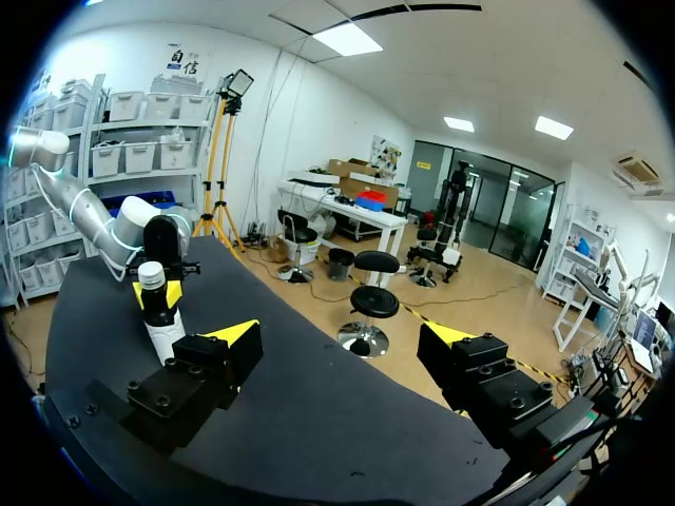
**Determine the distance from the surface at x=374, y=426 to the surface at x=382, y=168. Answer in feet. A rough figure will do.**
approximately 14 ft

**What distance is the surface at x=438, y=199 from the camera at, in feet? A rough figure will do.**
approximately 15 ft

**How far into the scene is the surface at x=382, y=168, counting from the camera, in feet? A rough figure will do.**
approximately 13 ft

**Check whether the distance from the camera to the surface at x=401, y=271 is below 4 ft.**
no

